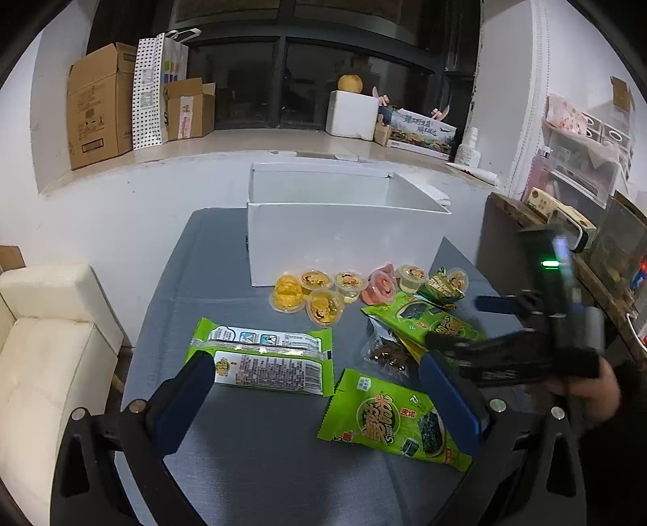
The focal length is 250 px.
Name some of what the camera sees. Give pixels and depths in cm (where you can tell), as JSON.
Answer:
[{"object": "white box", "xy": [344, 239], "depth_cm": 30.5}, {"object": "green seaweed bag", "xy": [387, 421], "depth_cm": 18.9}, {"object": "foam box", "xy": [352, 113], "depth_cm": 73.1}, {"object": "cream sofa", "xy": [44, 356]}, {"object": "long green packet", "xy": [263, 356], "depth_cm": 22.9}]

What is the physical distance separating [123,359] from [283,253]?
2.991 ft

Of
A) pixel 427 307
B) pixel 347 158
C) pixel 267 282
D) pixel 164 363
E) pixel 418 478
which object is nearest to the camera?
pixel 418 478

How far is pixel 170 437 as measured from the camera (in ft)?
0.201

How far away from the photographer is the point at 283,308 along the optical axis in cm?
29.9

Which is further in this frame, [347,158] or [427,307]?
[347,158]

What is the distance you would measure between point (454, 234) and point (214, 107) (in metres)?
1.019

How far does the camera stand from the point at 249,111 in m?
0.812

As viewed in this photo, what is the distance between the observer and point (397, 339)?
0.849 feet

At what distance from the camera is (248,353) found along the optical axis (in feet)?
0.752

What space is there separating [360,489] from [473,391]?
0.152 m

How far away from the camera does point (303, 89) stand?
2.599 ft

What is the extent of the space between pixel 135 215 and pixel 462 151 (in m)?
1.055

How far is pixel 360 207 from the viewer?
27.9 cm

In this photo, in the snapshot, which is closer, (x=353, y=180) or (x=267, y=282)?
(x=267, y=282)

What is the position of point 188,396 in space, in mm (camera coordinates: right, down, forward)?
(-51, 45, 79)

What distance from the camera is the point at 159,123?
20.73 inches

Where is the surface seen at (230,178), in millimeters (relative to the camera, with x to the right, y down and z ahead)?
(-189, -217, 476)
